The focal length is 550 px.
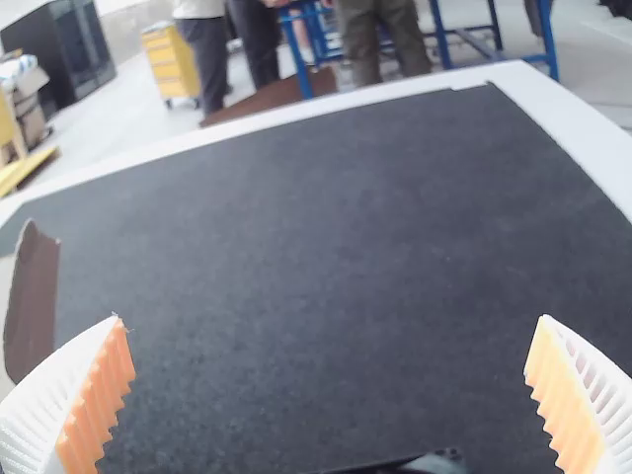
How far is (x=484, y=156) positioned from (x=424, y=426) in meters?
0.414

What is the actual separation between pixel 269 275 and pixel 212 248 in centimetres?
11.2

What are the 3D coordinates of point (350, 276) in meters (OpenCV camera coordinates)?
(0.024, 0.024, 0.490)

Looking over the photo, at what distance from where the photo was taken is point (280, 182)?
728 mm

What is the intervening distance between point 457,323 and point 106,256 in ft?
1.583

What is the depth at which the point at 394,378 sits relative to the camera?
364 mm

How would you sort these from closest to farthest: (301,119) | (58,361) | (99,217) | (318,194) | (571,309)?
(58,361)
(571,309)
(318,194)
(99,217)
(301,119)

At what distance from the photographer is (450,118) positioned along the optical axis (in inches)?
31.01

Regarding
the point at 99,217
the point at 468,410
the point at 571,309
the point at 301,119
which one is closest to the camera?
the point at 468,410

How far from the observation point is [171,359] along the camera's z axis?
44.5cm

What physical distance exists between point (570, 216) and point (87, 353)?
1.545 ft

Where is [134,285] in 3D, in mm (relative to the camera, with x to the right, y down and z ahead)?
(-212, 42, 580)

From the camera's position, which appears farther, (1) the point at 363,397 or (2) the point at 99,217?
(2) the point at 99,217

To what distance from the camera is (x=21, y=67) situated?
4.261 metres

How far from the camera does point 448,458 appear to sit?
258mm

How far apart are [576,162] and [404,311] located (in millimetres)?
310

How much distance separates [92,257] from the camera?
0.685 m

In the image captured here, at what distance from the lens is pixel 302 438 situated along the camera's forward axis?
33.7 centimetres

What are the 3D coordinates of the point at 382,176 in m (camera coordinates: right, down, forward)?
(0.072, -0.089, 0.659)

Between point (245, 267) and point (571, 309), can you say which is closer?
point (571, 309)

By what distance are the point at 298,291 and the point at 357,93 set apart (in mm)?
660

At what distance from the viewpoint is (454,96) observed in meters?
0.875

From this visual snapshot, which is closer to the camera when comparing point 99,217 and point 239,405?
point 239,405
